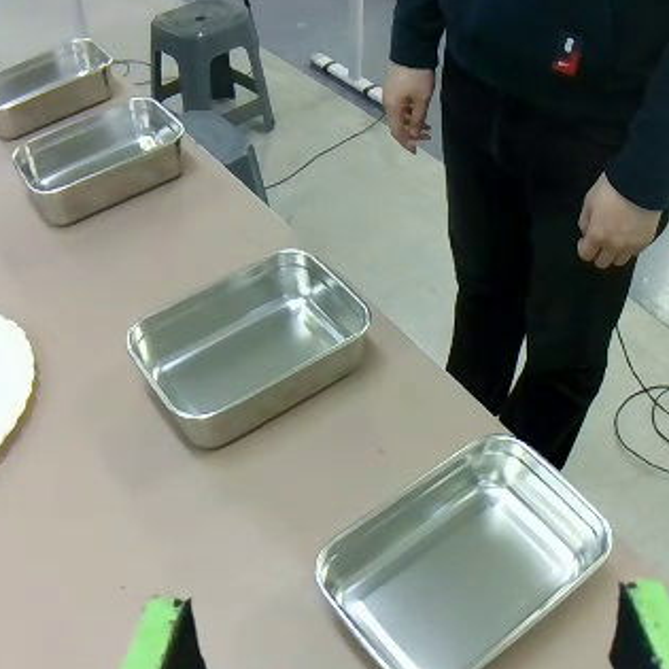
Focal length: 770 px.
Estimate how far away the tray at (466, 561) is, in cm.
54.9
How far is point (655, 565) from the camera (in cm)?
148.3
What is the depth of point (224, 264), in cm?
74.6
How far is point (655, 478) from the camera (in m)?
1.61
